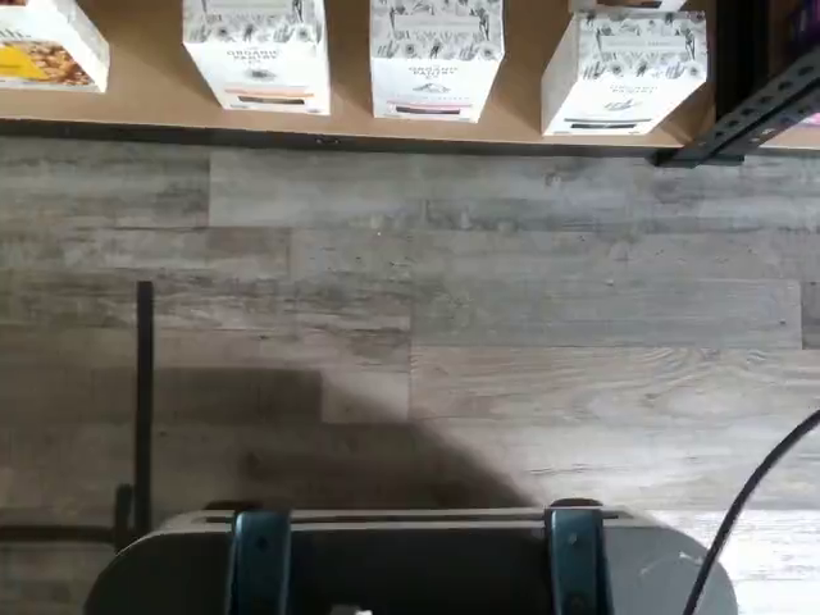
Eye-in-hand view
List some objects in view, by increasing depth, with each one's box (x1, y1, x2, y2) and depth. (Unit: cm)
1. white tea box: [370, 0, 505, 123]; 70.4 cm
2. white tea box: [542, 10, 707, 136]; 70.7 cm
3. white tea box: [183, 0, 331, 115]; 72.1 cm
4. white tea box: [0, 0, 110, 92]; 74.5 cm

